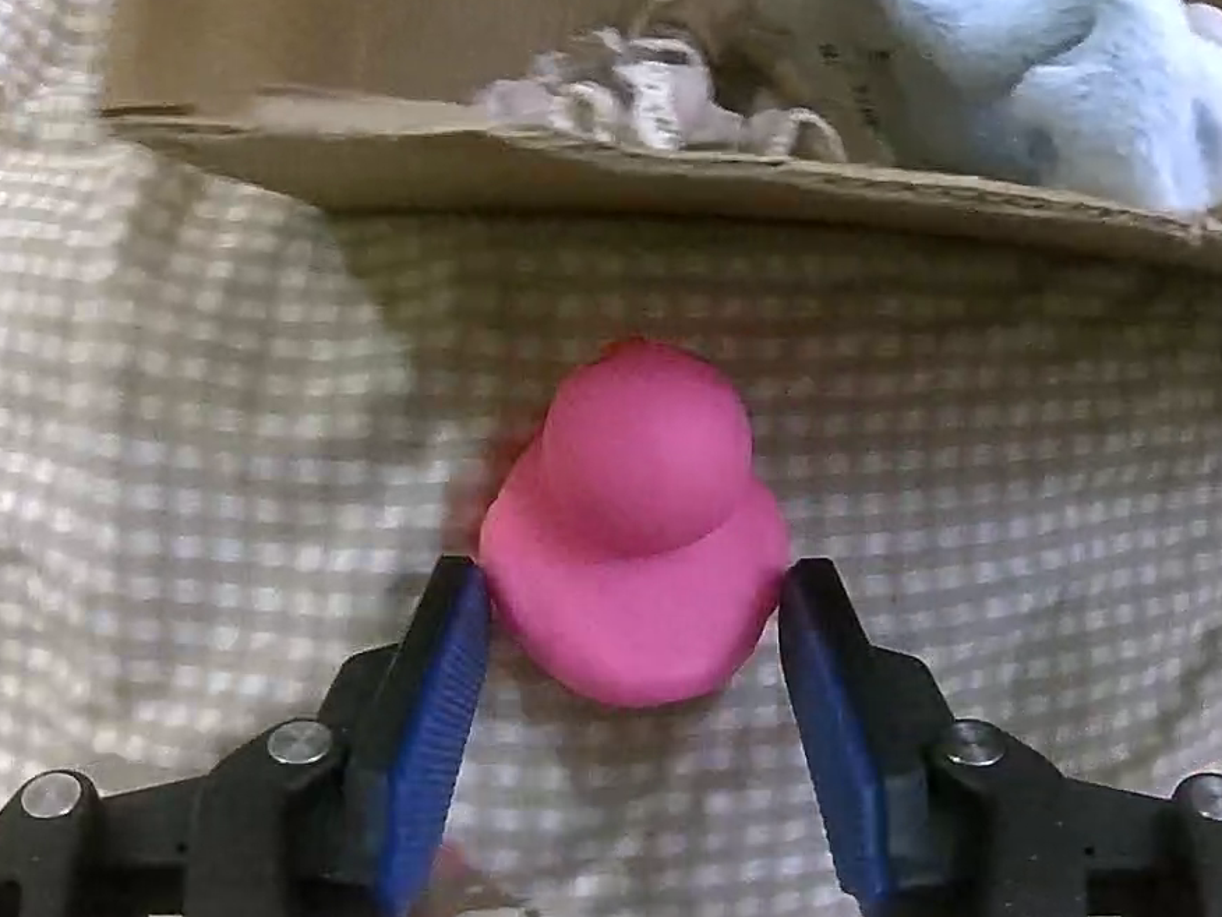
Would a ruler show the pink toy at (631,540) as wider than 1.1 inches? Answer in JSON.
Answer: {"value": true}
